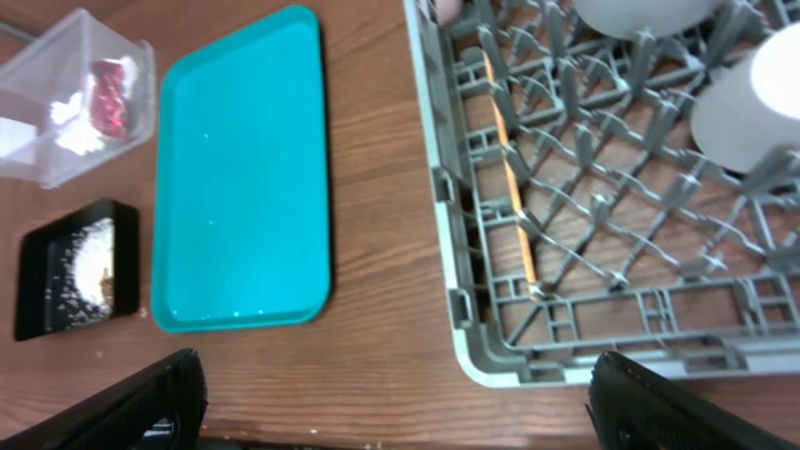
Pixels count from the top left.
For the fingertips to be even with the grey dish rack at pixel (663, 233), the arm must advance 22.2 cm.
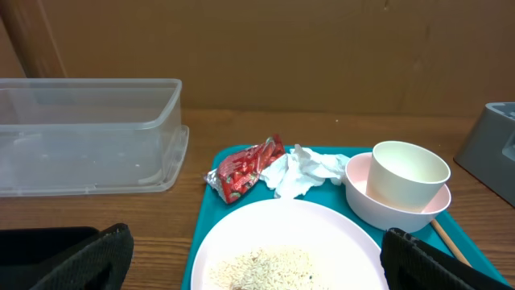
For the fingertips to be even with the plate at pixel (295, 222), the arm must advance 16.3 cm.
